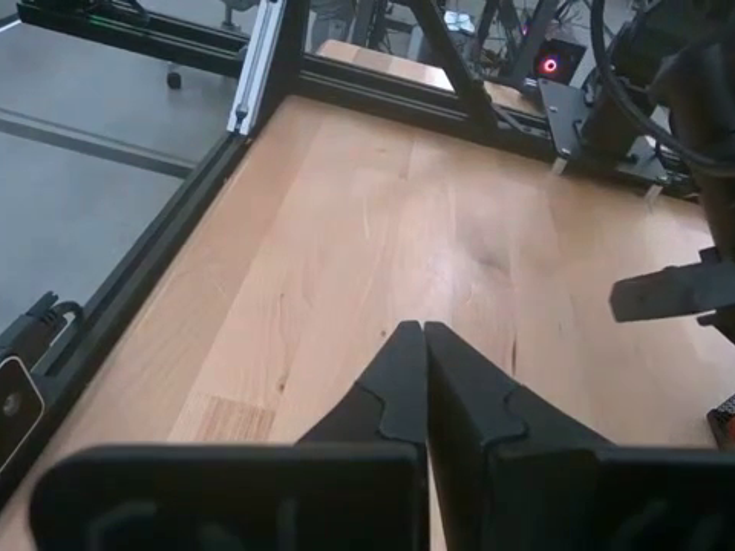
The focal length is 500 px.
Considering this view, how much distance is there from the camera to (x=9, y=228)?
140.5 cm

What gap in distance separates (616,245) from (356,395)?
0.44m

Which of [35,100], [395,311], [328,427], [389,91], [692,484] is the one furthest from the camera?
[35,100]

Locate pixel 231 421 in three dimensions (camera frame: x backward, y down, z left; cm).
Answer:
(-25.3, 7.4, 6.9)

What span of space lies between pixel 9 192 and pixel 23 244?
0.26 m

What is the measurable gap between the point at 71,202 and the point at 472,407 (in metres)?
1.74

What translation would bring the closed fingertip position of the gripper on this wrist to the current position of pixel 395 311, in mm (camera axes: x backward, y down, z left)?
(-224, 6, -7)

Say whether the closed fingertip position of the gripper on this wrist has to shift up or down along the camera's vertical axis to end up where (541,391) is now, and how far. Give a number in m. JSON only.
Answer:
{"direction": "down", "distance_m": 0.054}

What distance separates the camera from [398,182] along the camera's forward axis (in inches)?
17.61

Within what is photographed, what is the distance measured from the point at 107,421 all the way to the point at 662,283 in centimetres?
27.1

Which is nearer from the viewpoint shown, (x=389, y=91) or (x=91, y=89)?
(x=389, y=91)

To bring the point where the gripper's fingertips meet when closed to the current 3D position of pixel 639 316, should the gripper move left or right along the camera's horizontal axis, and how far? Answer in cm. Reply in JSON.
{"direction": "right", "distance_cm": 12.4}

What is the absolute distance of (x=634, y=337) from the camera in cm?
36.4

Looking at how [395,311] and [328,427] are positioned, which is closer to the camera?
[328,427]

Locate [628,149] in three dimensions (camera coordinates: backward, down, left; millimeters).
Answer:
(-524, -134, -278)

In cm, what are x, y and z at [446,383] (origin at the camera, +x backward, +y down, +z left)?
(-8.0, 1.7, -1.3)

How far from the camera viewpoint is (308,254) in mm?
356

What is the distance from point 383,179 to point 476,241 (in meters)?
0.10

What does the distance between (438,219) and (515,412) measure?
0.36 metres

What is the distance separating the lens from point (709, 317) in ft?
0.87

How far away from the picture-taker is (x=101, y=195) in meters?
1.58

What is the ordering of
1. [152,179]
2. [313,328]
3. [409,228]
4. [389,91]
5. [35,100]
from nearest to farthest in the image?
[313,328]
[409,228]
[389,91]
[152,179]
[35,100]

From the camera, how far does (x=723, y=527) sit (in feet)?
0.12

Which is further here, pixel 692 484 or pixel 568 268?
pixel 568 268

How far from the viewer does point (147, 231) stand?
0.33 metres

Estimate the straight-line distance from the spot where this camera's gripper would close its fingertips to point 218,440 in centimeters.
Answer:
17.3

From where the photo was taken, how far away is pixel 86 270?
1353 mm
